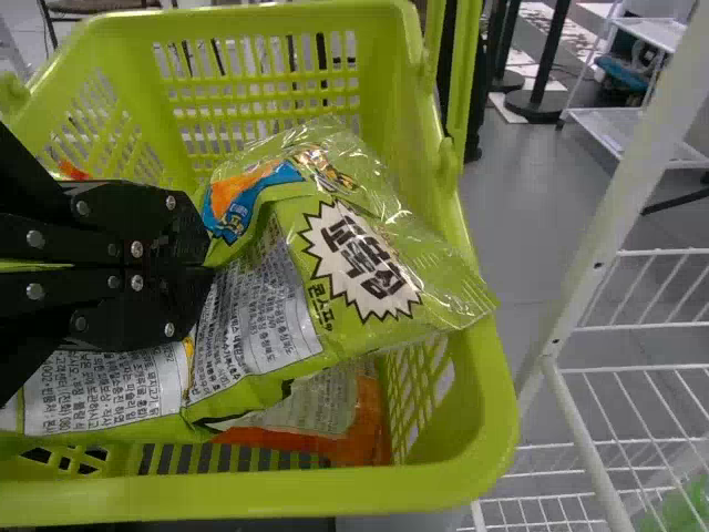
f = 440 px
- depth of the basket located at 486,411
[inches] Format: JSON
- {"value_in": 5.6}
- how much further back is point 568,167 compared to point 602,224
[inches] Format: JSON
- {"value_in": 65.0}
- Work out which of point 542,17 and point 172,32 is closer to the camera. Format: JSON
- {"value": "point 172,32"}
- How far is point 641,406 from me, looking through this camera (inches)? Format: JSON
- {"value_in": 43.0}
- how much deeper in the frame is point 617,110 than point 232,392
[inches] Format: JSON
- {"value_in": 78.5}
